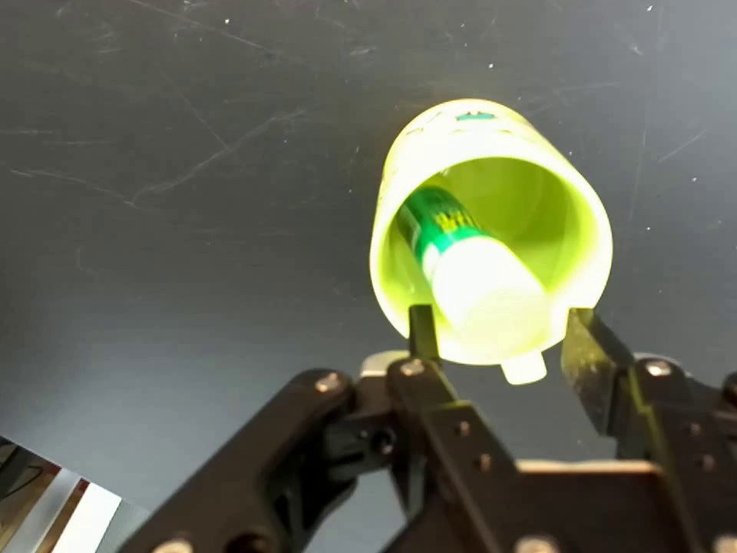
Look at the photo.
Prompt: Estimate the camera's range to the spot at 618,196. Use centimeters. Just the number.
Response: 27.9

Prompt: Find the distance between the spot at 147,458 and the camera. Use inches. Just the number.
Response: 15.0

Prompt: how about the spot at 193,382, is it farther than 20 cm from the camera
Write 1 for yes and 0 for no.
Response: 1

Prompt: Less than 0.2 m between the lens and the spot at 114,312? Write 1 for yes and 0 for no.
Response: 0

